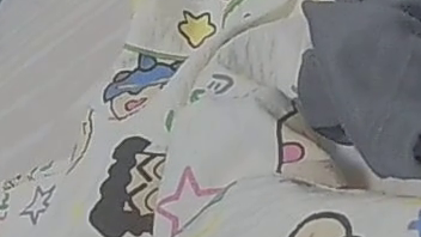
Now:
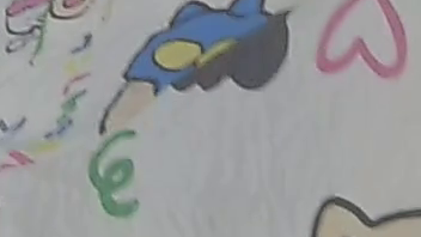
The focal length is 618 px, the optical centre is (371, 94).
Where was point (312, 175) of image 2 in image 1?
out of view
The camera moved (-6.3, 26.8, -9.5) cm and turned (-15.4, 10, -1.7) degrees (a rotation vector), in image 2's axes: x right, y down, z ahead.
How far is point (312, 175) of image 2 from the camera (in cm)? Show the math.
Same point in image 1: out of view, so can't triangulate
Estimated depth ≈ 12.5 cm
